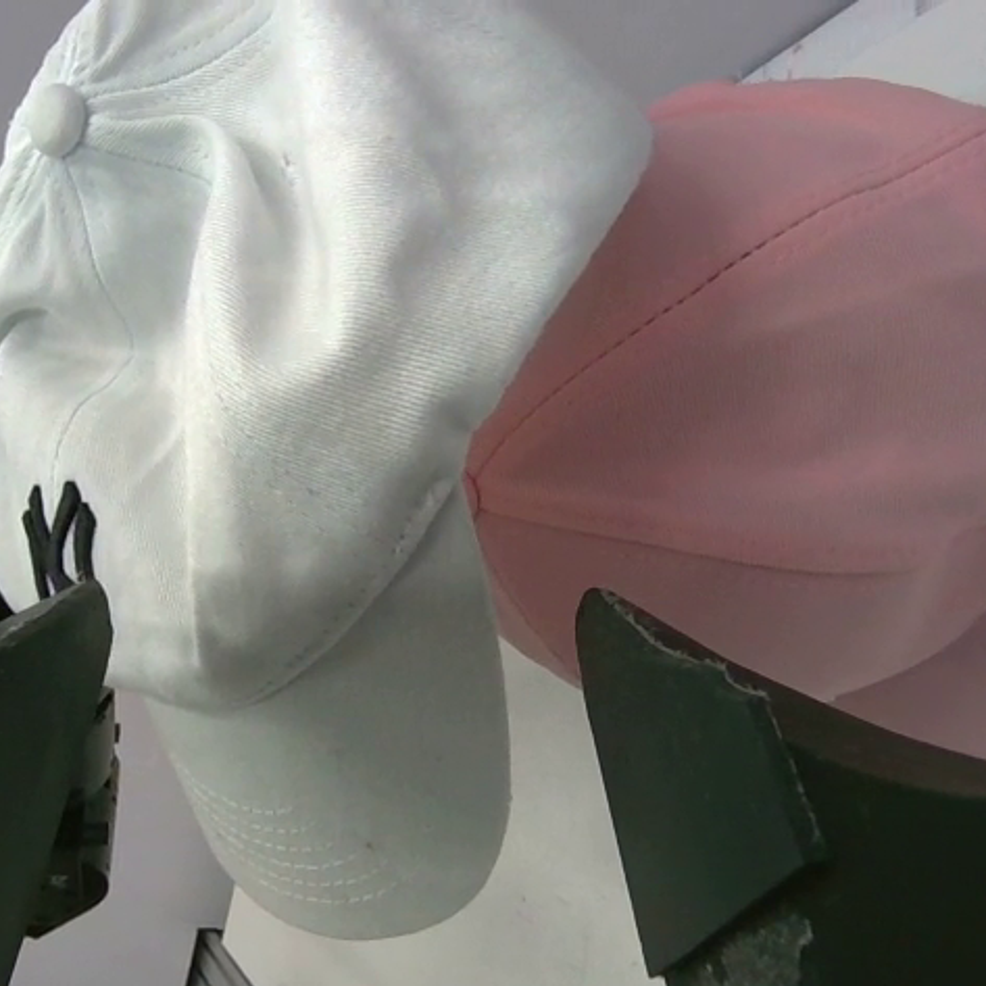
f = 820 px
1. Sliding the pink cap located at (766, 432) straight sideways in the image until it meets the white cap located at (288, 230), which direction would it travel: left or right?
Left.
2. For a person facing the camera, which one is on their left, the pink cap located at (766, 432) or the white cap located at (288, 230)?
The pink cap.
